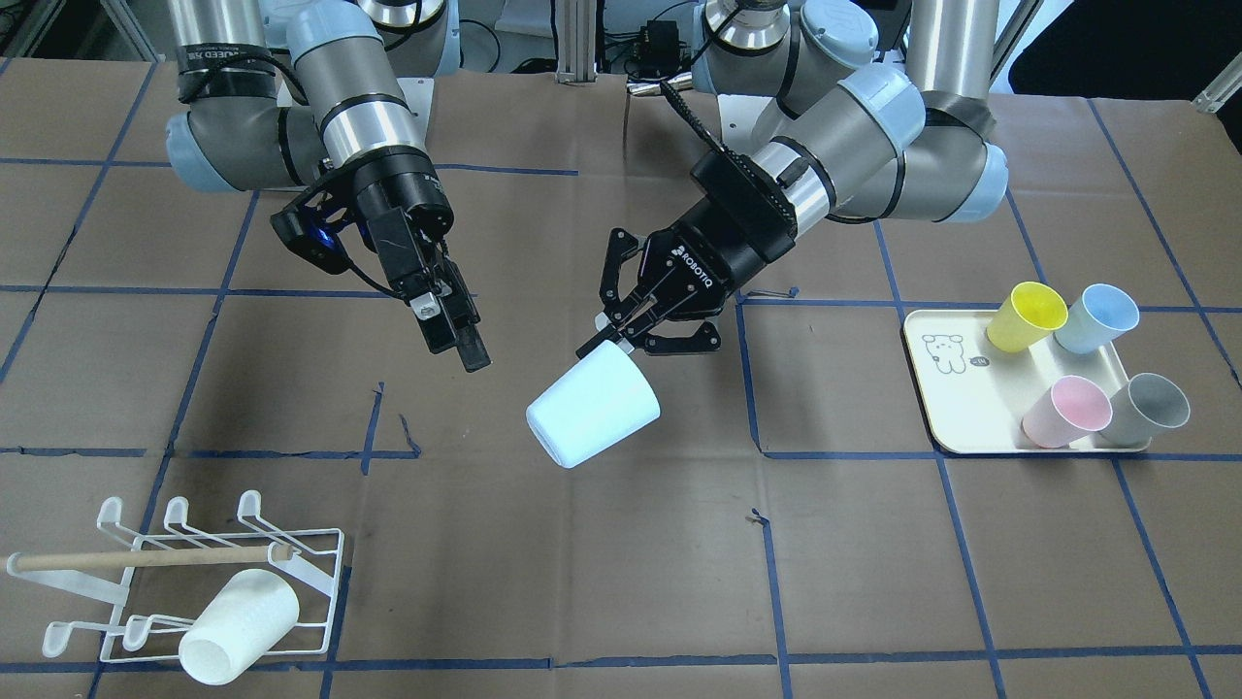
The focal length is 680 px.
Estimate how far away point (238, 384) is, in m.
0.877
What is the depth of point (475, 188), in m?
1.059
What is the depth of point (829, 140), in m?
0.515
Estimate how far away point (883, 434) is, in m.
0.892
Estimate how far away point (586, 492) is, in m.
0.830
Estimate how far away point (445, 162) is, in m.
1.084
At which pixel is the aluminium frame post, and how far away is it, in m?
(575, 19), 1.092 m
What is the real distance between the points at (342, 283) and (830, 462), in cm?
71.0
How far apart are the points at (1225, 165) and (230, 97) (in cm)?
150.4
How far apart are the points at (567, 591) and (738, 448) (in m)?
0.278
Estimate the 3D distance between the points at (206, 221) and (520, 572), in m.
0.709
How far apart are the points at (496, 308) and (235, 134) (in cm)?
40.0
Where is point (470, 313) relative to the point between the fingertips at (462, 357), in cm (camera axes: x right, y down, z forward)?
-0.5, -3.8, 4.9
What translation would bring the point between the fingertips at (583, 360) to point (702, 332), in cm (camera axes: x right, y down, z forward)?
9.3, -2.2, -1.1
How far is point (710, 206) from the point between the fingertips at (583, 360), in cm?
15.6
